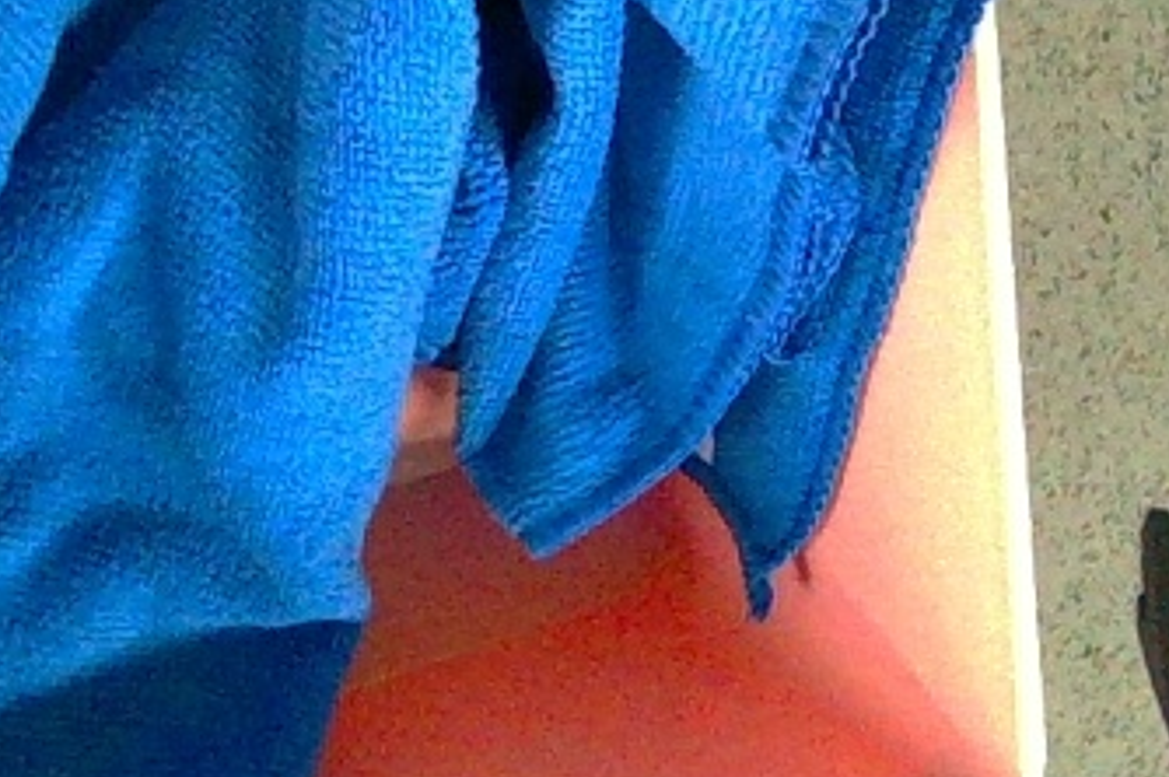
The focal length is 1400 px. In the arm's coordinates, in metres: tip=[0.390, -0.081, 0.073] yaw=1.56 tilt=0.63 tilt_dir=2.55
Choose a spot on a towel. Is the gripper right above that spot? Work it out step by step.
Towel: at (320, 208)
Where the gripper would land: (196, 365)
Error right in the picture ≈ 0.013 m
Error up in the picture ≈ 0.022 m
Picture right, in the arm's axes = (cos(yaw), sin(yaw)) = (cos(1.56), sin(1.56)) = (0.011, 1.000)
Picture up, in the arm's axes = (-sin(yaw), cos(yaw)) = (-1.000, 0.011)
Move = error right × picture right + error up × picture up = 0.013 × (0.011, 1.000) + 0.022 × (-1.000, 0.011) = (-0.022, 0.013) m
Goal = tip + move = (0.390, -0.081) + (-0.022, 0.013) = (0.368, -0.068) m
Length of the move = √((-0.022)² + 0.013²) = 0.026 m
Lined up (within 0.02 m)? 0.026 ≥ 0.02, so no
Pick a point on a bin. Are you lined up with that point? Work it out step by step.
Bin: at (701, 768)
Where the gripper would land: (196, 365)
Error right in the picture ≈ 0.086 m
Error up in the picture ≈ -0.070 m
Picture right, in the arm's axes = (cos(yaw), sin(yaw)) = (cos(1.56), sin(1.56)) = (0.011, 1.000)
Picture up, in the arm's axes = (-sin(yaw), cos(yaw)) = (-1.000, 0.011)
Move = error right × picture right + error up × picture up = 0.086 × (0.011, 1.000) + (-0.070) × (-1.000, 0.011) = (0.071, 0.085) m
Goal = tip + move = (0.390, -0.081) + (0.071, 0.085) = (0.461, 0.004) m
Length of the move = √(0.071² + 0.085²) = 0.111 m
Lined up (within 0.02 m)? 0.111 ≥ 0.02, so no
